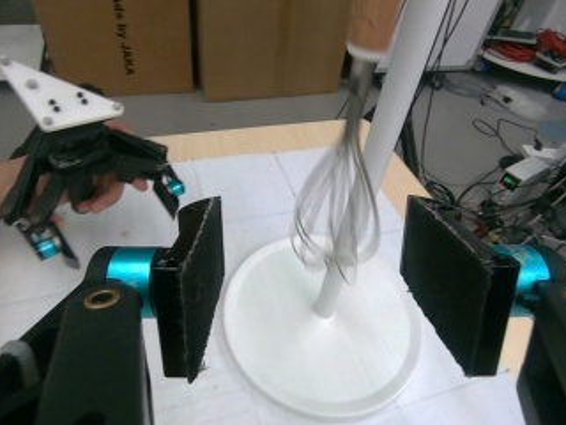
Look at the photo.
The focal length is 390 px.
<question>Where along the depth axis is point column 563, row 75, counting from the camera?</question>
<answer>219 centimeters.</answer>
<question>the depth at point column 522, row 170?</question>
<answer>148 centimeters.</answer>
<question>Tell me the distance from the camera to point column 177, row 77.</question>
<answer>192 centimeters.</answer>
<question>For this image, determine the depth of point column 515, row 117.</question>
<answer>209 centimeters.</answer>
<question>Is point column 490, row 316 further back in the scene than point column 165, row 149?</question>
<answer>No.</answer>
<question>How much distance separates the camera from point column 517, row 206?</question>
<answer>149 centimeters.</answer>
<question>How long would a straight line from point column 490, row 316 to point column 165, row 149 be?</question>
<answer>34 centimeters.</answer>
